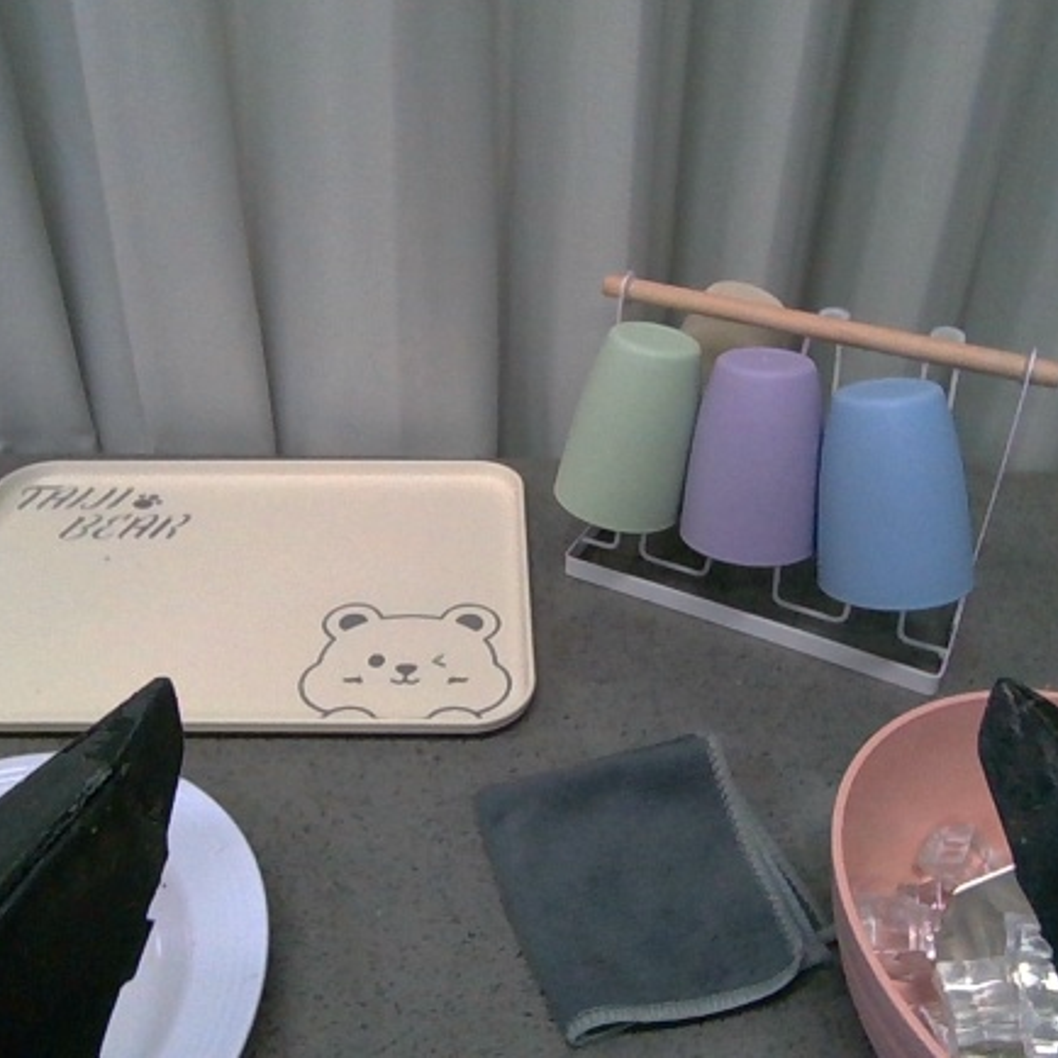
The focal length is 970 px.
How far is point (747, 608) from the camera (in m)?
0.590
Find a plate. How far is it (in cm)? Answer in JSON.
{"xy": [191, 998], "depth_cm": 35.9}
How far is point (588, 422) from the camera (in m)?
0.574
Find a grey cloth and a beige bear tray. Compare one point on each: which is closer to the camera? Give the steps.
Grey cloth: pixel (656, 905), depth ≈ 41.0 cm
Beige bear tray: pixel (310, 596), depth ≈ 61.5 cm
Compare the depths: 41.0 < 61.5
Answer: grey cloth
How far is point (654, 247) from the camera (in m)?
0.713
